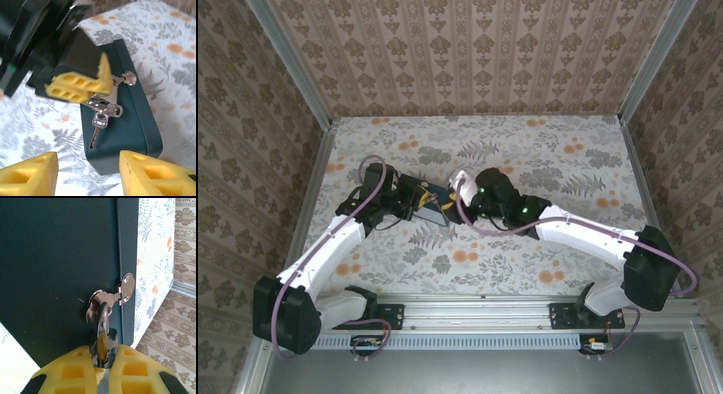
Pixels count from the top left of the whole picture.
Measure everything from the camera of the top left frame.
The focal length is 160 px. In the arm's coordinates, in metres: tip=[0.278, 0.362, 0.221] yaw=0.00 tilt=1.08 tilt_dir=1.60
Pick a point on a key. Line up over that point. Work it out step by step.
Key: pixel (97, 127)
Where the gripper would land: (95, 194)
Offset right in the image ~ 0.006 m
Offset up in the image ~ 0.040 m
Image right, in the arm's axes = (cos(yaw), sin(yaw)) = (cos(0.00), sin(0.00)) = (1.000, 0.000)
Image up, in the arm's axes = (-sin(yaw), cos(yaw)) = (0.000, 1.000)
Move = offset right * image right + offset up * image up = 0.006 * (1.000, 0.000) + 0.040 * (0.000, 1.000) = (0.006, 0.040) m
Goal = tip + move = (0.278, 0.362) + (0.006, 0.040) = (0.284, 0.402) m
Length of the move = sqrt(0.006**2 + 0.040**2) = 0.040 m
Already lined up (within 0.02 m)? 0.040 >= 0.02, so no
